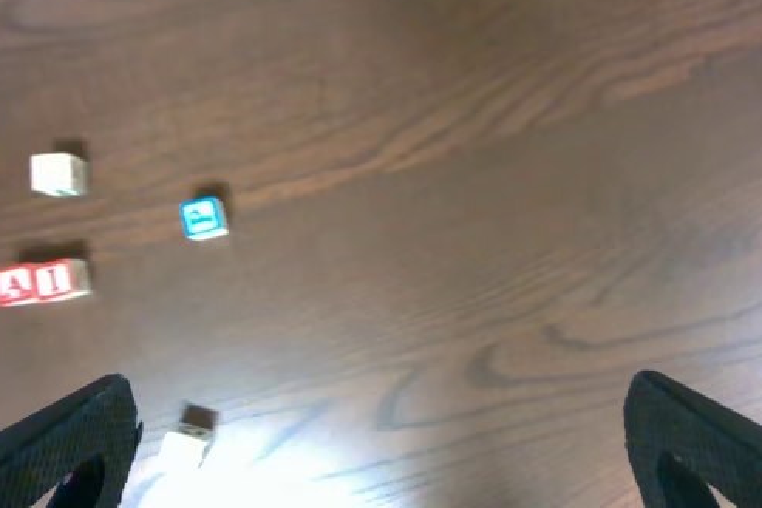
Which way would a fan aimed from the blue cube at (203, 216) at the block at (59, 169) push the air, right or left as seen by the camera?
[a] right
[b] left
[b]

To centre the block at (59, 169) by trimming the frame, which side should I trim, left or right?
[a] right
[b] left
[a]

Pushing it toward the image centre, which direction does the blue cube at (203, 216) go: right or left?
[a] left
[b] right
[b]

